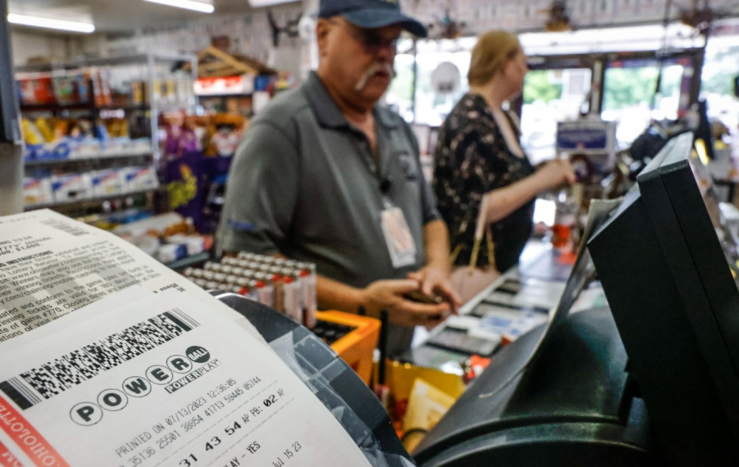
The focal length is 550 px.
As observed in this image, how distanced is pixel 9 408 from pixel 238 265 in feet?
2.62

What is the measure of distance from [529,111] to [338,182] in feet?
17.1

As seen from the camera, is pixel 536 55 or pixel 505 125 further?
pixel 536 55

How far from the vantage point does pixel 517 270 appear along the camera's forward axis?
2.60 metres

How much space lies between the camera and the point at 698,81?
5.33 metres

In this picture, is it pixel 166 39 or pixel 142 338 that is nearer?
pixel 142 338

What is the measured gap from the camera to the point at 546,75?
19.9ft

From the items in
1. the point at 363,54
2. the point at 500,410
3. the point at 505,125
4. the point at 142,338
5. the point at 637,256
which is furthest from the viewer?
the point at 505,125

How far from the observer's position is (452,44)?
22.1 feet

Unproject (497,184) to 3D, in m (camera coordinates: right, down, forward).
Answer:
(0.57, -0.22, 2.43)

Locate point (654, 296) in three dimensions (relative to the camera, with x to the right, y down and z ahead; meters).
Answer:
(0.24, 0.05, 0.46)

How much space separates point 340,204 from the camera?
163 centimetres

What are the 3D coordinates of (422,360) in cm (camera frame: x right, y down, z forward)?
(15, 35, 149)

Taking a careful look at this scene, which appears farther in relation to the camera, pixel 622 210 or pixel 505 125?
pixel 505 125

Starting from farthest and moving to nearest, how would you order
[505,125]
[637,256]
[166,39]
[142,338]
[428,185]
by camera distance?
[166,39]
[505,125]
[428,185]
[637,256]
[142,338]

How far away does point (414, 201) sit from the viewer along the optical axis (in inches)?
74.9

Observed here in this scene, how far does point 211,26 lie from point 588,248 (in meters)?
10.1

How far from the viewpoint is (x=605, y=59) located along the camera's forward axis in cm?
570

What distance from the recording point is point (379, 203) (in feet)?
5.67

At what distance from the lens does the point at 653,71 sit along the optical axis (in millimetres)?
5617

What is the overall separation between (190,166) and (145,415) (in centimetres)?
522

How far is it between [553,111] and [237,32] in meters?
5.55

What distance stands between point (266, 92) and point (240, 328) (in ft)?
24.0
